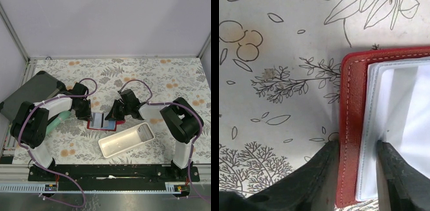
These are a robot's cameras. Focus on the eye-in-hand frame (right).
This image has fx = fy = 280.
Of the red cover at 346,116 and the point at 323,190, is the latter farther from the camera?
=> No.
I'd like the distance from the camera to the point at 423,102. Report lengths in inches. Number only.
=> 5.4
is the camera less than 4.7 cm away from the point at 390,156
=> No.
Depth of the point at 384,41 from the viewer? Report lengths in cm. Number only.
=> 12.4
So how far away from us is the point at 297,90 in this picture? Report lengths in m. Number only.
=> 0.129
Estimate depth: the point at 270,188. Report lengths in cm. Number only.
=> 8.6
